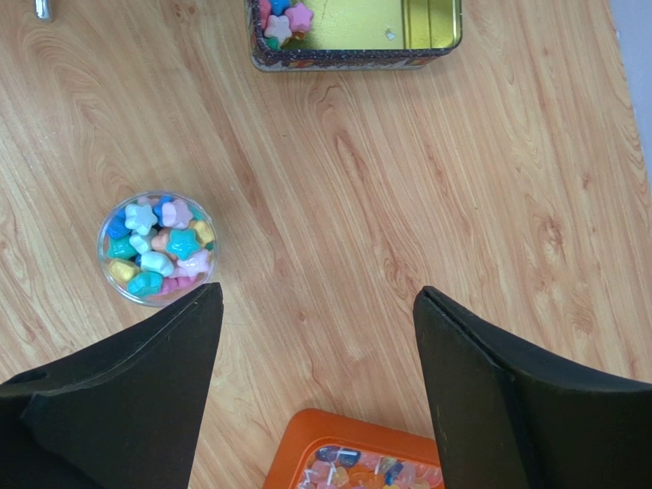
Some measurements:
Give the depth of the gold tin at pixel (367, 31) relative to the camera. -> 39.3 cm
Is pixel (306, 311) at less than 20 cm from the camera? -> No
Which of the candies at pixel (157, 248) or pixel (488, 236) is the shorter distance from the camera? -> The candies at pixel (157, 248)
Could you tell me how far apart the gold tin at pixel (367, 31) and pixel (316, 270) really are? -> 22.1 cm
From the camera, how far is pixel (204, 144)? -> 36.3 cm
Quick one: pixel (237, 149) nearer the lens than pixel (388, 435)? -> Yes
What's the distance from my viewpoint to pixel (316, 270)? -> 40.7 cm
20 cm: is pixel (58, 34) farther than that from the camera? -> Yes
